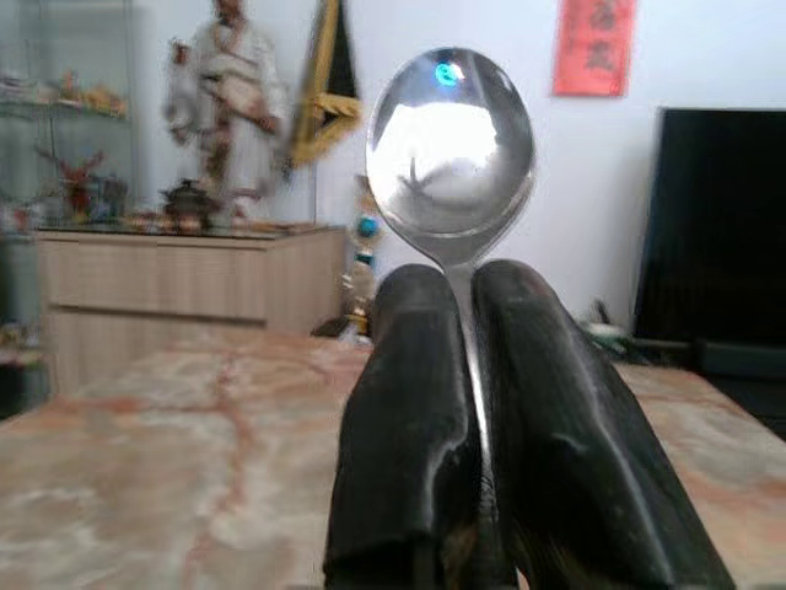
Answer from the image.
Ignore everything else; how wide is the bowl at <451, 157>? I'd estimate 4.4cm.
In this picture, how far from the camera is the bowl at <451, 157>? 11.6cm or so.
